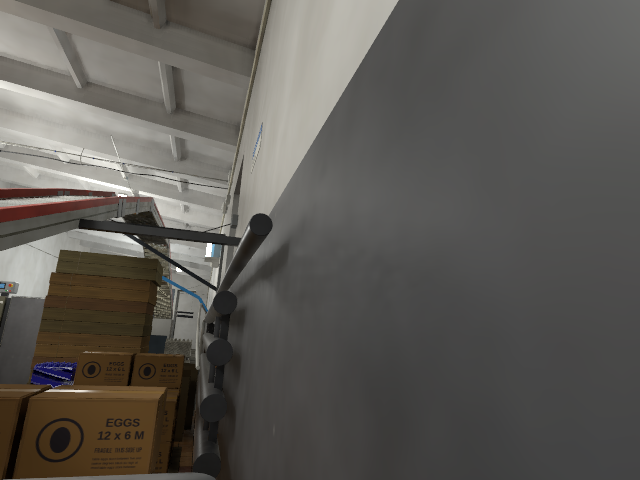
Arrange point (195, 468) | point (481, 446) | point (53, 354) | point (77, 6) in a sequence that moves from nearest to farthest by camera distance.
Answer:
point (481, 446) < point (195, 468) < point (77, 6) < point (53, 354)

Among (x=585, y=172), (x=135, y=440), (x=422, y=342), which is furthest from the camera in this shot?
(x=135, y=440)

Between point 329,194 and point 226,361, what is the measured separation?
4.197 ft

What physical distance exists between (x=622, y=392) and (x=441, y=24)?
0.353 meters

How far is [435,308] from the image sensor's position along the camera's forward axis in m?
0.341

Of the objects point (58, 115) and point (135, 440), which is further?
point (58, 115)

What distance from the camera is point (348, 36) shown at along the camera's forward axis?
71.5 cm

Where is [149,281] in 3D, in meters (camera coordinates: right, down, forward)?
(-1.939, 0.472, 4.452)

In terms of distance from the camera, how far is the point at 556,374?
0.219 meters

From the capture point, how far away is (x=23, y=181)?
853.0cm

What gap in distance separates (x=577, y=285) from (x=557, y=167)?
0.072 m

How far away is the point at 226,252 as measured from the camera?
15.455 feet

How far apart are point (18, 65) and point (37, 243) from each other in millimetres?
8868

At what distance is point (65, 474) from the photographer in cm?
103.4

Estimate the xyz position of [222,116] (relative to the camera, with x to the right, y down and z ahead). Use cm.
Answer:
(-127.0, -160.9, 510.0)

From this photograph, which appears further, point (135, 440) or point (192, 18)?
point (192, 18)

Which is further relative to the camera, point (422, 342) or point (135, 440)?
point (135, 440)

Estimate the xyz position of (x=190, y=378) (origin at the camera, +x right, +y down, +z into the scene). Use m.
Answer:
(-1.359, 1.453, 4.107)

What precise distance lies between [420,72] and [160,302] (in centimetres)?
972.5

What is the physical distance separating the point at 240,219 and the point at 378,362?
104.17 inches

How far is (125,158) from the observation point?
20.605 feet

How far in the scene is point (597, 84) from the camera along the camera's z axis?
0.710ft

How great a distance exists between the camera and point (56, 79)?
186.30 inches
